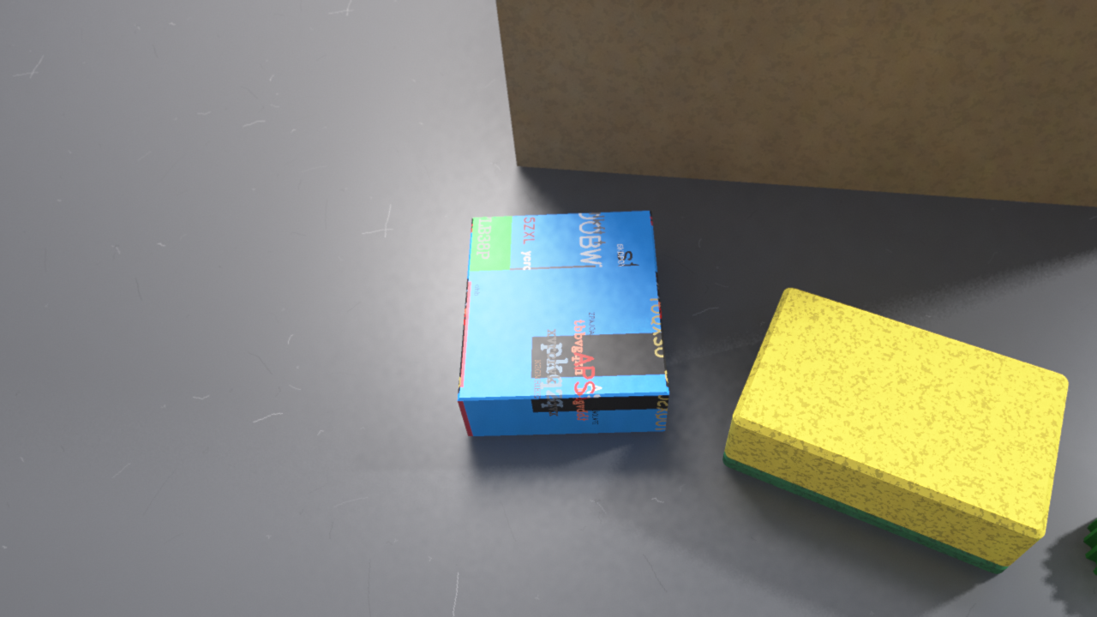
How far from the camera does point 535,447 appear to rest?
29.7cm

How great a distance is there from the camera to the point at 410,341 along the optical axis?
32.9cm

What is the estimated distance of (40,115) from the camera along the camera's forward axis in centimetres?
42.9

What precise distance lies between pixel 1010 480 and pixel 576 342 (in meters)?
0.141

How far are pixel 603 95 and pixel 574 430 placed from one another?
0.141 m

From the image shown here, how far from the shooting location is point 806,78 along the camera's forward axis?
0.320 meters

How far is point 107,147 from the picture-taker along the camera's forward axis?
0.411 m

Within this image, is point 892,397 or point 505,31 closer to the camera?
point 892,397

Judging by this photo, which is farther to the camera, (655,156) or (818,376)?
(655,156)

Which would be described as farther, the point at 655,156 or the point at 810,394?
the point at 655,156

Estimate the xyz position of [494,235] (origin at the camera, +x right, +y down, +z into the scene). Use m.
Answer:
(-0.021, -0.029, 0.323)

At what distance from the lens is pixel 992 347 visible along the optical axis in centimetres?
31.0

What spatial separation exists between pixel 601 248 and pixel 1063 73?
180 mm

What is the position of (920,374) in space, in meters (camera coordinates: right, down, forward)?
(0.121, 0.022, 0.267)

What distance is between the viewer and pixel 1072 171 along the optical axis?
13.20 inches

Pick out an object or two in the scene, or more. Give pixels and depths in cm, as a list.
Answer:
- sponge (902, 429): 25.6 cm

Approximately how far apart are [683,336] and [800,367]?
59mm

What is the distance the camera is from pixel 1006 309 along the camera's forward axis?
12.59 inches
